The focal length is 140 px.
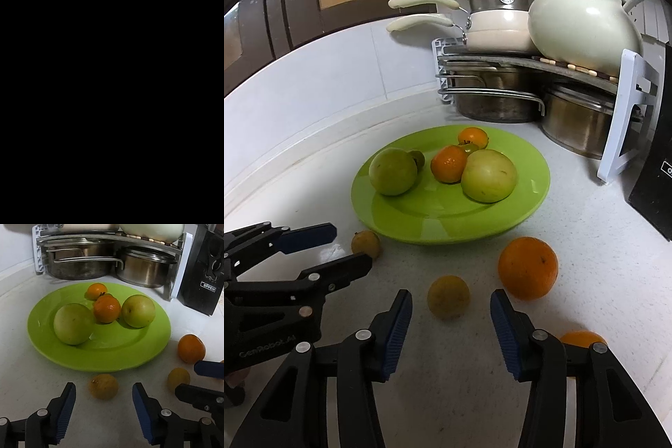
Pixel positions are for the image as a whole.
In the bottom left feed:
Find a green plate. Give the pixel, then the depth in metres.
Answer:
(128, 354), 0.162 metres

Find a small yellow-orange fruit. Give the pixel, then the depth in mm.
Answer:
[103, 386], 122 mm

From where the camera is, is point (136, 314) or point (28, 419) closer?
point (28, 419)

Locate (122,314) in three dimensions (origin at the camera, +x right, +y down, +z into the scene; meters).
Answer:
(0.016, -0.032, 0.204)

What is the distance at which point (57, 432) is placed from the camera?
0.185 ft

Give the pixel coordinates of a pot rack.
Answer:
(105,236)

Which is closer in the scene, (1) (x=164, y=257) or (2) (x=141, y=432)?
(2) (x=141, y=432)

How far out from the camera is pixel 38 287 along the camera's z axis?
1.041ft

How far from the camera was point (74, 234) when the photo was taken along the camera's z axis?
0.27 meters

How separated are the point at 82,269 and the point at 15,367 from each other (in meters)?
0.28

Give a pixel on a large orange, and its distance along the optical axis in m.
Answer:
(191, 348), 0.161 m

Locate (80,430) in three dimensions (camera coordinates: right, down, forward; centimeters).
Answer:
(-2.8, 8.6, 10.7)

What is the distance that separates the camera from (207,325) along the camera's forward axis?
264mm

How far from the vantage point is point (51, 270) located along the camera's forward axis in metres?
0.35

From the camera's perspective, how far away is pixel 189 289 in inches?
11.37

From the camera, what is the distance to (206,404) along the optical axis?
86 millimetres

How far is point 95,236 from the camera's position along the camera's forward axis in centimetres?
26.0

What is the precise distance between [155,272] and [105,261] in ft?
0.44

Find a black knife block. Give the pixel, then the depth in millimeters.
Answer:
(209, 273), 245 millimeters

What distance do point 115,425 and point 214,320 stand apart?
329 millimetres

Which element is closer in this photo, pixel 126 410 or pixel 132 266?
pixel 126 410

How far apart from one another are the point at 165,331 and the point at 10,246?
0.43 meters
